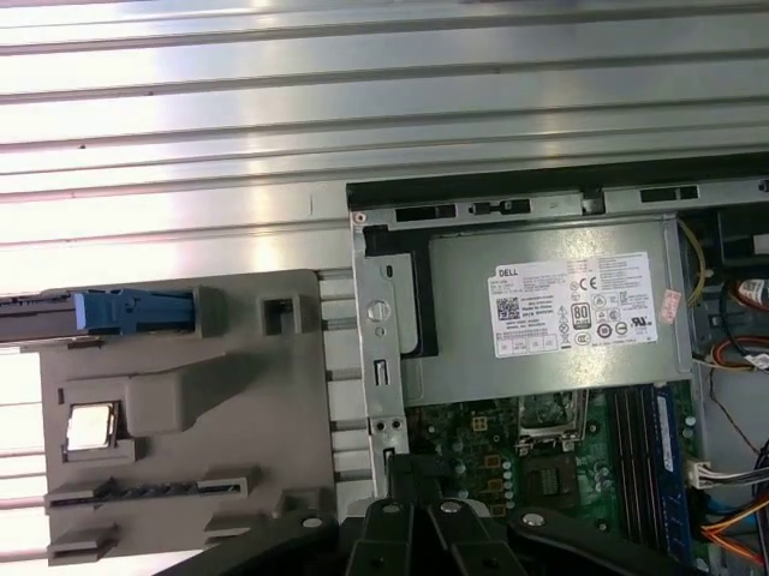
Range to the square silver processor chip at (91,420)?
a: 0.35 m b: 0.76 m c: 0.16 m
a
Ignore everything else; how wide is the square silver processor chip at (91,420)?
a: 0.03 m b: 0.06 m
a
